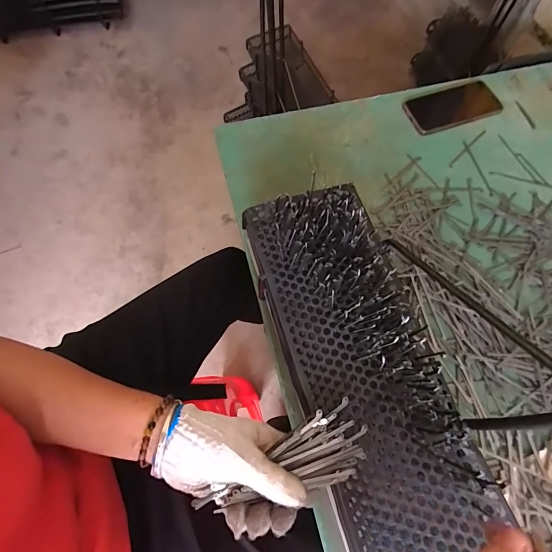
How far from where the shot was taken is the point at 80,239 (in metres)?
1.178

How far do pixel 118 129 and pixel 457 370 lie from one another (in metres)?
1.454

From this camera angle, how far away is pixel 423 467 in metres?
0.334

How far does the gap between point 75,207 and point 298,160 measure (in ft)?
3.358

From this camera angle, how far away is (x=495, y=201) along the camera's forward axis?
55.7cm

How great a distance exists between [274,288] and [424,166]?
36.1cm

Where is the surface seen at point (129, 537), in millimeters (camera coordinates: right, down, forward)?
(-158, 281, 381)

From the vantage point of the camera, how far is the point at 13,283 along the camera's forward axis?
1.139 m

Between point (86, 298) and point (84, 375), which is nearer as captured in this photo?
point (84, 375)

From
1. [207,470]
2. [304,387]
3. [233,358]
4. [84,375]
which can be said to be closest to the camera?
[207,470]

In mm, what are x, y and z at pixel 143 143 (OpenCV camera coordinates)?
(-499, -501, 1319)

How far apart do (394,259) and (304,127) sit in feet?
0.894

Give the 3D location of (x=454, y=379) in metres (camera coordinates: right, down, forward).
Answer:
(0.221, 0.129, 0.442)

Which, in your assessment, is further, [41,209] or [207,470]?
[41,209]

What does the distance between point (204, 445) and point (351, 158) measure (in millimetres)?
471

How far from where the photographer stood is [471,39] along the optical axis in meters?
1.224

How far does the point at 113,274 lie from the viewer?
1.168m

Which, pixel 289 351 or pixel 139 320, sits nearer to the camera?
pixel 289 351

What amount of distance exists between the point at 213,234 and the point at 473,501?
1041mm

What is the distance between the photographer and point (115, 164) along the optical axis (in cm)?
132.2

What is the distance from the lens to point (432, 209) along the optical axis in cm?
54.2

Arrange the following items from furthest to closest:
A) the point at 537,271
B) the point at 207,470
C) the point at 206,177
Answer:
the point at 206,177
the point at 537,271
the point at 207,470

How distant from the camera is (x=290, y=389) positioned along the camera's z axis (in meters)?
0.425
